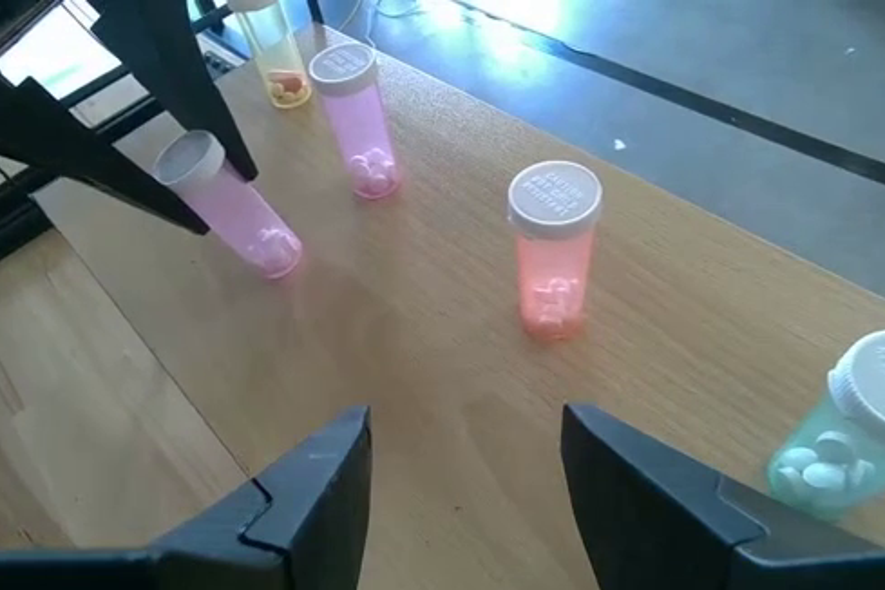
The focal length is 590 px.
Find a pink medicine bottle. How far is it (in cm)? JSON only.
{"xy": [342, 69], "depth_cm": 22.2}
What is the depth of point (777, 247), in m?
0.218
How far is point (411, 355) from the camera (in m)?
0.217
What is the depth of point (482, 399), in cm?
20.3
